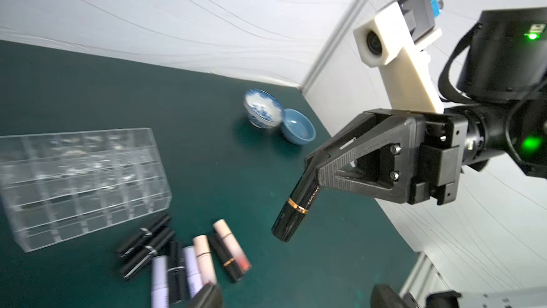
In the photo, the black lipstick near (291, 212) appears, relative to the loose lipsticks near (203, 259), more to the right.
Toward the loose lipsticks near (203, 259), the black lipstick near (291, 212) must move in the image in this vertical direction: down.
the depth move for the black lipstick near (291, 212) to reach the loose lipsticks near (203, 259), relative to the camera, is farther
